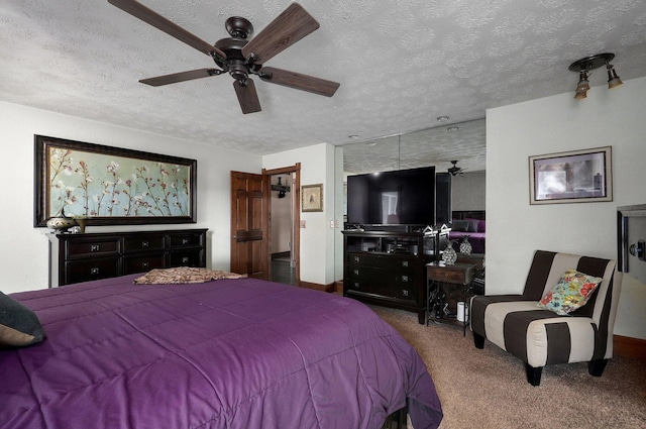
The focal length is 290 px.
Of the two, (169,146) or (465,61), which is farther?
(169,146)

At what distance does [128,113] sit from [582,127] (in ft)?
15.5

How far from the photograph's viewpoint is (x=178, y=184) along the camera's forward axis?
4.31 meters

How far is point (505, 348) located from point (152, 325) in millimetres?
2522

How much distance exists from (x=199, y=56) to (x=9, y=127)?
2539 millimetres

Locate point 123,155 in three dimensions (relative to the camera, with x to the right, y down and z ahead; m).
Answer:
(-2.61, -0.77, 3.77)

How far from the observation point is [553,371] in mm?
2299

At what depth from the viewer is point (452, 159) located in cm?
381

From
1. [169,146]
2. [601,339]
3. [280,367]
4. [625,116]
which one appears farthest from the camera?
[169,146]

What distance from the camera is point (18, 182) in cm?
308

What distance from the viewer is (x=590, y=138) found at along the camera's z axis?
8.76 ft

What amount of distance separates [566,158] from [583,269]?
42.1 inches

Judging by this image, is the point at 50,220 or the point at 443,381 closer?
the point at 443,381

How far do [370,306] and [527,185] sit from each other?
237cm

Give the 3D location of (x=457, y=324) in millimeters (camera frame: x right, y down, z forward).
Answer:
(1458, 1190, 3119)

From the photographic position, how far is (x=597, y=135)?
2.64 m

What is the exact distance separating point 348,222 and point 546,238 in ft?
7.84

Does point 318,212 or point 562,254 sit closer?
point 562,254

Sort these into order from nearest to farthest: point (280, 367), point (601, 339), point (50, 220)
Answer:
1. point (280, 367)
2. point (601, 339)
3. point (50, 220)

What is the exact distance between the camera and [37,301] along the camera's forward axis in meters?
1.64

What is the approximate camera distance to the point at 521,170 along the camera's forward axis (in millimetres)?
3014

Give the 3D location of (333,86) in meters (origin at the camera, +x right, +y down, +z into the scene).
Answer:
(0.07, -0.90, 2.02)

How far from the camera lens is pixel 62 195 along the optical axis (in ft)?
10.9
